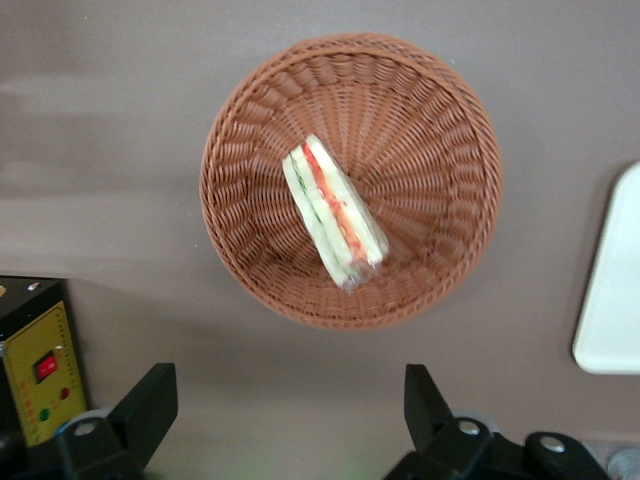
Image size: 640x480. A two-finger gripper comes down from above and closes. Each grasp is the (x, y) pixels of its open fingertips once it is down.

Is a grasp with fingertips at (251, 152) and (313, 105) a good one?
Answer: No

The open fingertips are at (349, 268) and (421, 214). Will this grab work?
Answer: No

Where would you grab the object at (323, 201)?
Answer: [[313, 260], [383, 215]]

